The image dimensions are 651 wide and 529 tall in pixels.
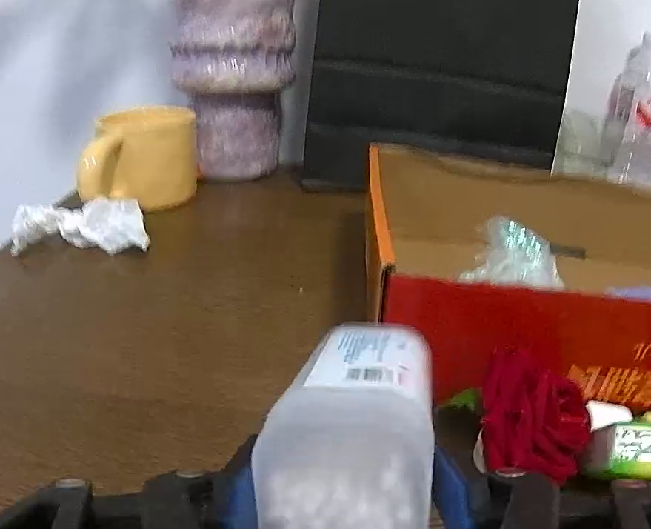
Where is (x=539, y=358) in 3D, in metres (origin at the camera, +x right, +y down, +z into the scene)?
(0.093, 0.040, 0.227)

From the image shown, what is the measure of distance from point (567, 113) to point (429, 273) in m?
0.381

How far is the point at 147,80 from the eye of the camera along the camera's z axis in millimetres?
636

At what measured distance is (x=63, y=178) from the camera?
27.11 inches

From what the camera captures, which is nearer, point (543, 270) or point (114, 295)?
point (543, 270)

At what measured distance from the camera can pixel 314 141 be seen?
54.0 cm

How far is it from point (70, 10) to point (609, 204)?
0.651 m

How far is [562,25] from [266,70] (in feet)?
0.976

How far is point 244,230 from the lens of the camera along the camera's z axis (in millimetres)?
447

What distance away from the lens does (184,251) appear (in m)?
0.401

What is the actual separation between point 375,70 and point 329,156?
9.8 cm

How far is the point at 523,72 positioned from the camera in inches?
19.86

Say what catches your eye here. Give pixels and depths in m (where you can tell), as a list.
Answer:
- red cardboard box (615, 335): 0.220 m
- crinkled clear wrapper (512, 254)
- yellow mug (149, 154): 0.455 m
- translucent plastic bottle (349, 447)
- black paper bag (445, 32): 0.498 m

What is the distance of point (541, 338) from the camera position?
0.730ft

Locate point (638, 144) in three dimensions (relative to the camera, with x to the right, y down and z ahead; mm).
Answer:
(378, -155, 589)

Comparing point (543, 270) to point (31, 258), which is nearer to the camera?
point (543, 270)

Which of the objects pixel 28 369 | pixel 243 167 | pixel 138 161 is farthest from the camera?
pixel 243 167

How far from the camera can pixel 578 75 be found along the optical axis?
61.2cm
